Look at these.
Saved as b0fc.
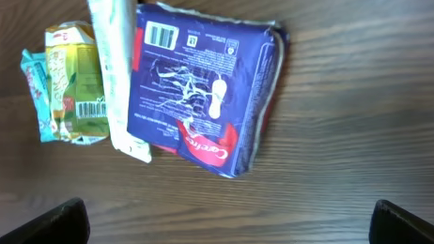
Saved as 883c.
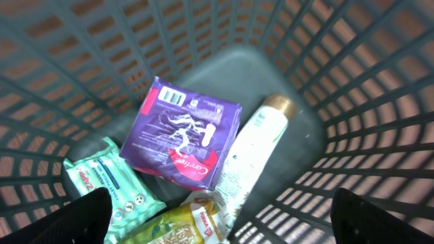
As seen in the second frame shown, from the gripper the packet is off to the left.
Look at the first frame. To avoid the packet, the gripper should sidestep right.
